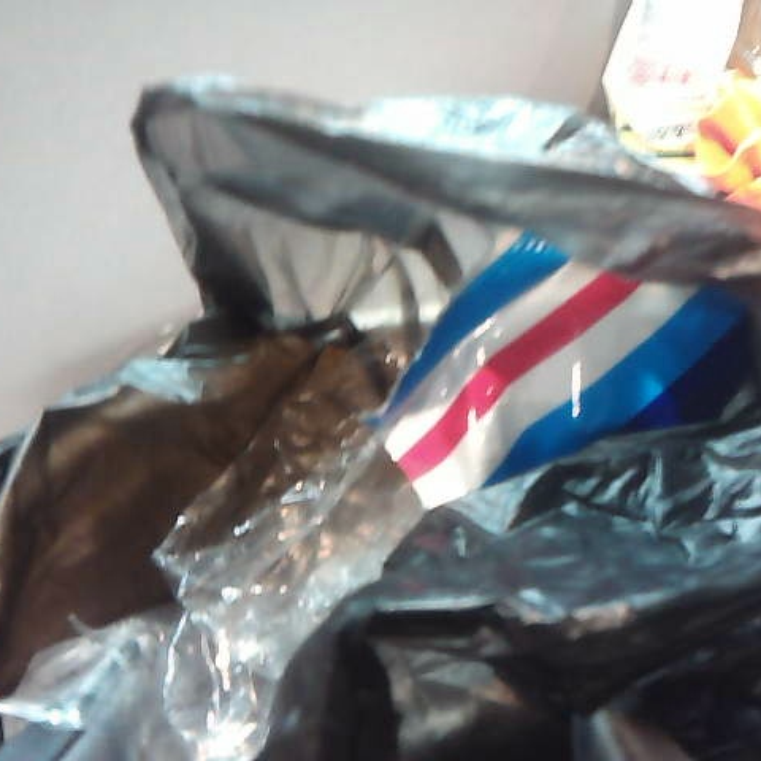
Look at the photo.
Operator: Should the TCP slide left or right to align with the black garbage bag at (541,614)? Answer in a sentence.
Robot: For the black garbage bag at (541,614), it's right.
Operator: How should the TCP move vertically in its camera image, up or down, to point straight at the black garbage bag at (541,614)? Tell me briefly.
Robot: Looks like up.
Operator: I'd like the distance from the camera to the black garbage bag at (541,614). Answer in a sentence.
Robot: Its depth is about 8.2 centimeters.
